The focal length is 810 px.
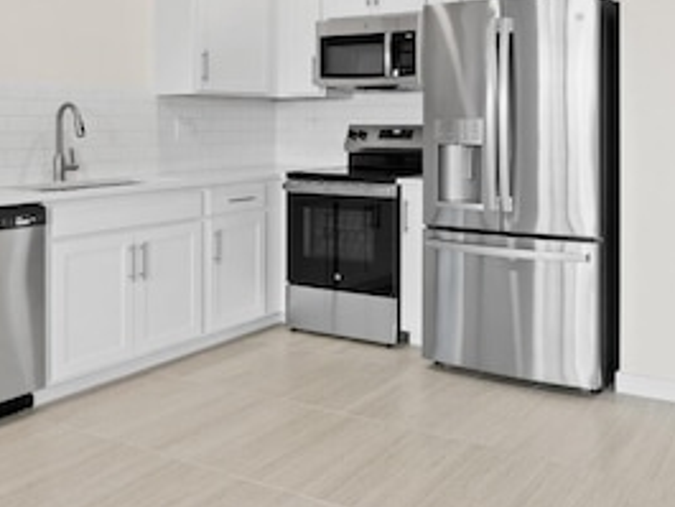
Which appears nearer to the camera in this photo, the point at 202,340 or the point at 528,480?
the point at 528,480

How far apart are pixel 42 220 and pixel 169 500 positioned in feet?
4.95

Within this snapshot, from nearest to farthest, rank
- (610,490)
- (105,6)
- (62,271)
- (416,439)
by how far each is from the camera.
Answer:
(610,490) < (416,439) < (62,271) < (105,6)

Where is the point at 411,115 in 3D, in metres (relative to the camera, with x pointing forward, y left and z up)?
(5.13, -0.48, 0.88)

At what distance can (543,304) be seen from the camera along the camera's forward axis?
378 centimetres

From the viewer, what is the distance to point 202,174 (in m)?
5.00

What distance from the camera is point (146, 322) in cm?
438

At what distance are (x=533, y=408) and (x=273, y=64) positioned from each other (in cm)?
291

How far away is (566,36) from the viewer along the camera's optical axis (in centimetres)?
359

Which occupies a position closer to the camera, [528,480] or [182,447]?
[528,480]

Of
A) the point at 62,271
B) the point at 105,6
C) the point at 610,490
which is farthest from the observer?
the point at 105,6

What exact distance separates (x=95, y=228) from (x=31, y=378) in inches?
28.3

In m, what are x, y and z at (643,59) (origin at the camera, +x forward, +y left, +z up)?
(3.48, -1.39, 0.88)

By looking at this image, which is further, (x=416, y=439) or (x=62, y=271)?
(x=62, y=271)

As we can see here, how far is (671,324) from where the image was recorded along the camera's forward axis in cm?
353

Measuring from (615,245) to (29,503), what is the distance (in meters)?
2.60

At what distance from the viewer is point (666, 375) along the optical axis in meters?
3.56

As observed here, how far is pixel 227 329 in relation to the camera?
16.1 feet

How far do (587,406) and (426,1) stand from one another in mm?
2509

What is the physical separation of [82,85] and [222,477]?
2.51 m

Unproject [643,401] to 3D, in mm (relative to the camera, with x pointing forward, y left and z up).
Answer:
(3597, -1406, -683)

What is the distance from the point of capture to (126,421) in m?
3.75

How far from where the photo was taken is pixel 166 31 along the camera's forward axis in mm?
4975
